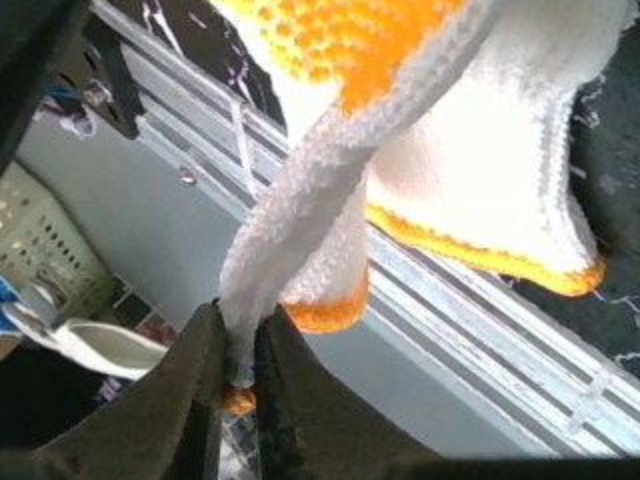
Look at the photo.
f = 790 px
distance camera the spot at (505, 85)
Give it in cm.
The depth is 13.9 centimetres.

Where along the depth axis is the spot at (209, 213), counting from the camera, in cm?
Depth: 37.8 centimetres.

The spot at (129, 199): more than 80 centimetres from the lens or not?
No.

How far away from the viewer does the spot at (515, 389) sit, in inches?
10.6 inches, roughly.

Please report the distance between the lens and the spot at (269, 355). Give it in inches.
The depth is 4.4 inches.

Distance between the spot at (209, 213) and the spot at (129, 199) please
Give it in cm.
About 13.6 centimetres, straight-line.

